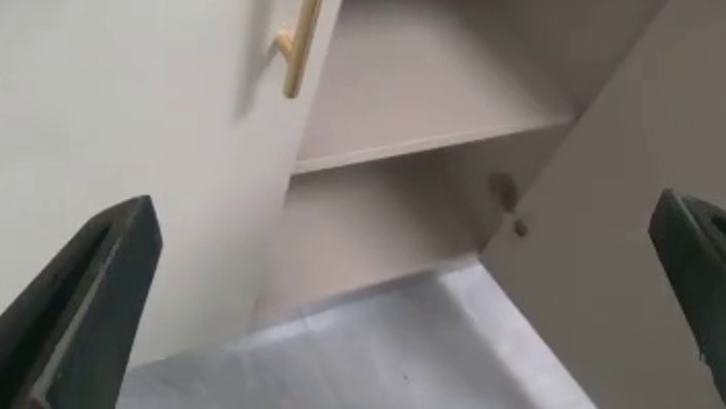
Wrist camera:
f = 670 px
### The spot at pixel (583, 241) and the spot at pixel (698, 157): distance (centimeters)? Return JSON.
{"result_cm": 20.3}

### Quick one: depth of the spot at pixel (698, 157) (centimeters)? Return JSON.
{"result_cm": 70.8}

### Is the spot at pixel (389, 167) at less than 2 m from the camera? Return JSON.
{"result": true}

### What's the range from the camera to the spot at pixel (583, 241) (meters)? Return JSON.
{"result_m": 0.872}

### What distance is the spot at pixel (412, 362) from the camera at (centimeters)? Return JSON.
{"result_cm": 103.1}

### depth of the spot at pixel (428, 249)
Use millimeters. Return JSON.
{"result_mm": 1015}

